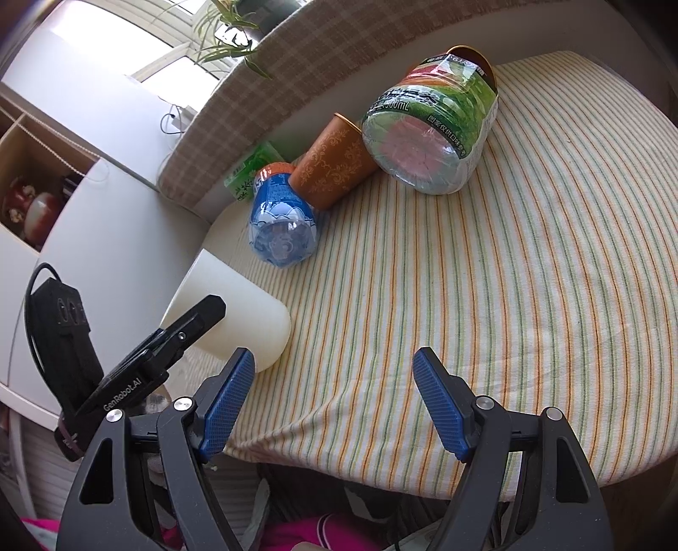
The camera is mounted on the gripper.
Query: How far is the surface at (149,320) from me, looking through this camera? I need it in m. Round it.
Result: 0.49 m.
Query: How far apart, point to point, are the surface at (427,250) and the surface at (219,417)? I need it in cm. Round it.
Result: 15 cm.
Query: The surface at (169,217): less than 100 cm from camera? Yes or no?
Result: Yes.
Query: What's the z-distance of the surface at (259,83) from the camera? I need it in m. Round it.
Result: 0.31 m.
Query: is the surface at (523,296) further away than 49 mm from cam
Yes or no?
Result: Yes.
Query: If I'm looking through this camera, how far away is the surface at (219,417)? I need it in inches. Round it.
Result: 3 in.
